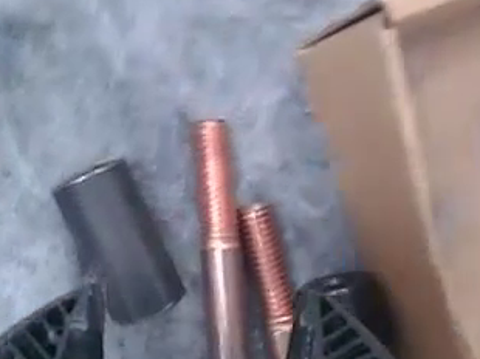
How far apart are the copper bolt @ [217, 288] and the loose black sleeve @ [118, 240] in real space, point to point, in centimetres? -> About 2.8 centimetres, straight-line.
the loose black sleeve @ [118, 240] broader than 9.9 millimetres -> Yep
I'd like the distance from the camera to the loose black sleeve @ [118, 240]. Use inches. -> Estimated at 6.0 inches.
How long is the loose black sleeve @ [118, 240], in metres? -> 0.035 metres end to end.
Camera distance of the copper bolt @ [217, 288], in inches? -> It's 6.4 inches away.
